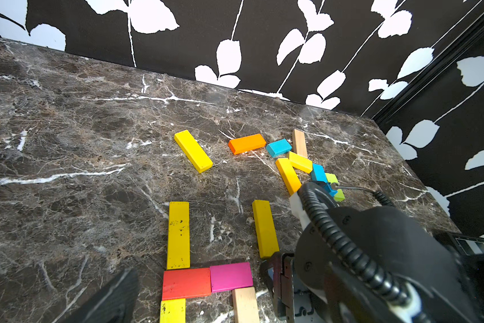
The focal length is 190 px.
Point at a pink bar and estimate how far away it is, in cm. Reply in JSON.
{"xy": [230, 276], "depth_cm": 26.2}
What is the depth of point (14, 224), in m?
0.23
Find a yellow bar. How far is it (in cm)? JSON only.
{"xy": [179, 208], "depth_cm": 29.4}
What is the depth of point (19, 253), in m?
0.22
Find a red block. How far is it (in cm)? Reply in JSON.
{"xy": [184, 282], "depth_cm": 24.2}
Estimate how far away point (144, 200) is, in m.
0.30
